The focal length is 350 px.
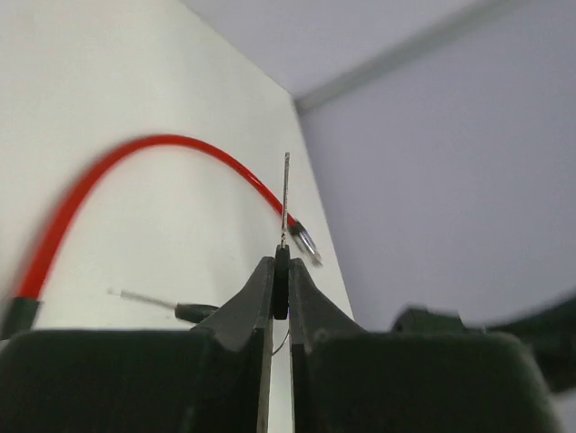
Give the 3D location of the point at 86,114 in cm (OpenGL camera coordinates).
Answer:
(-18.0, 9.1, -31.4)

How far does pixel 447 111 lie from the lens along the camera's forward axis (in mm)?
729

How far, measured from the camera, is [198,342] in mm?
36

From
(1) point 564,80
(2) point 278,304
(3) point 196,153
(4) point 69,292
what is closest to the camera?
(2) point 278,304

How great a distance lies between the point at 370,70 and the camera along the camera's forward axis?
2.646 ft

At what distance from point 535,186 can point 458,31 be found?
0.35 m

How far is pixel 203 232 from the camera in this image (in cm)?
39.6

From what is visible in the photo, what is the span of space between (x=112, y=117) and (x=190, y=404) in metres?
0.36

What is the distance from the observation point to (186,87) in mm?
460

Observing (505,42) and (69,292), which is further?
(505,42)

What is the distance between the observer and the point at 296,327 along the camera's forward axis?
0.264ft

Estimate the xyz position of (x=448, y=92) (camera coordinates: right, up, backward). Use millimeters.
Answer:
(333, 258, -731)

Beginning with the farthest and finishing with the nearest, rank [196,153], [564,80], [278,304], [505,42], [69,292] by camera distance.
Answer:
[505,42]
[564,80]
[196,153]
[69,292]
[278,304]

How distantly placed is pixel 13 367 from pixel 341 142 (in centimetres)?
83.6

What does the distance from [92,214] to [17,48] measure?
142 mm

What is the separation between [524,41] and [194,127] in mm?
653

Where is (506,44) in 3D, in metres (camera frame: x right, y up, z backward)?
(0.428, 0.337, -0.687)

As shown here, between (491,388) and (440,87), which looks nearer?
(491,388)

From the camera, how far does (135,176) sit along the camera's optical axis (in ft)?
1.11

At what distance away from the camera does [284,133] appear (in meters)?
0.69

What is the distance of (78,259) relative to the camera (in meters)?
0.26

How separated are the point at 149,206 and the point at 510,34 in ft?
2.45

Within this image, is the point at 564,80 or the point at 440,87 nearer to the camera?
the point at 564,80
